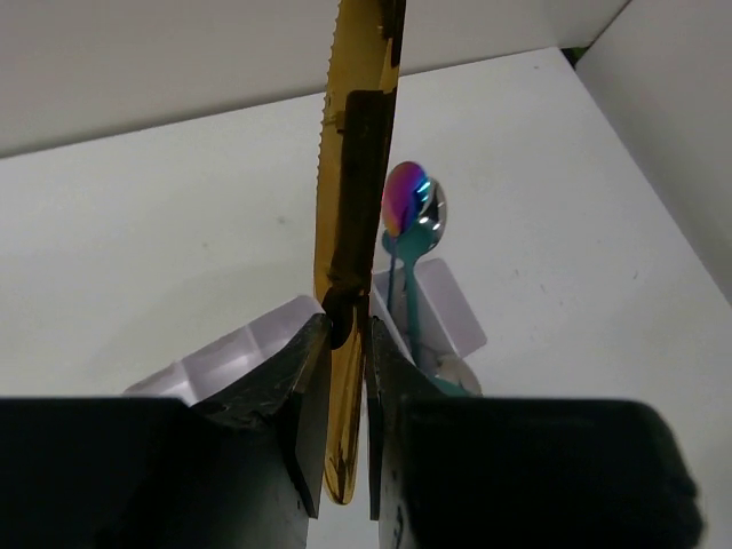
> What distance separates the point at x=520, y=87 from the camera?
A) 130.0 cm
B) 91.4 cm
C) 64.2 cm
C
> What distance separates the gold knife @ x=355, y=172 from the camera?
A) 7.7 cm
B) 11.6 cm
B
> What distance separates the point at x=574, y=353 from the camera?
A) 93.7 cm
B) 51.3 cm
B
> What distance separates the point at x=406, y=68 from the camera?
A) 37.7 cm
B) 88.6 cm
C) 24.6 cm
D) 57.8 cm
D
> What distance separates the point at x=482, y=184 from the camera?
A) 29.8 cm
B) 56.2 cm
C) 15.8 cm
B
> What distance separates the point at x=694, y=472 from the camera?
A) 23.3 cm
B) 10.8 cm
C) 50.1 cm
C
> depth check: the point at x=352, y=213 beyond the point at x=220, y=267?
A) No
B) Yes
A
